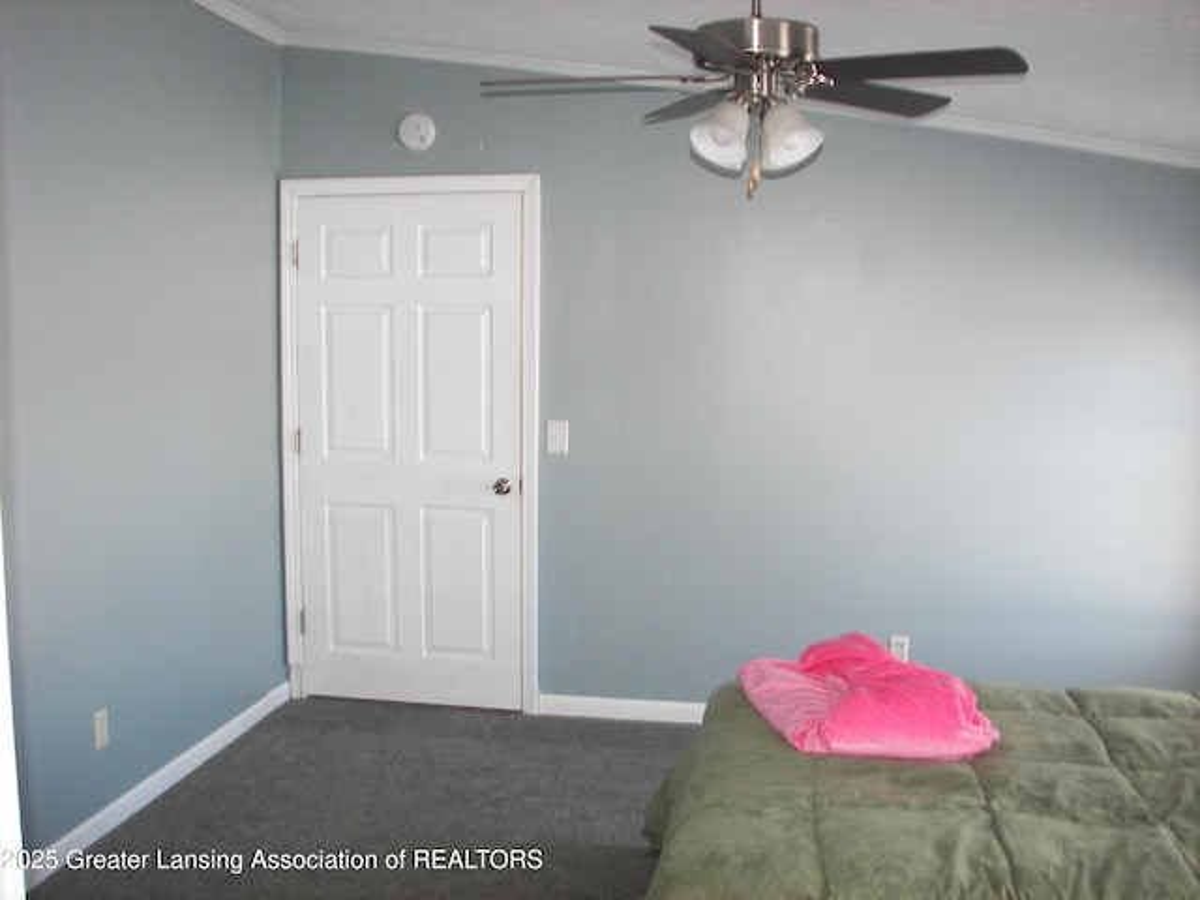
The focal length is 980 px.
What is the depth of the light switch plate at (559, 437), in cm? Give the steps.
Edges: (557, 419), (557, 454)
True span ≈ 13.9 cm
Span in pixels = 454 − 419 = 35 px
Depth = focal length × true span / span in pixels = 980 × 13.9 / 35 = 389.2 cm
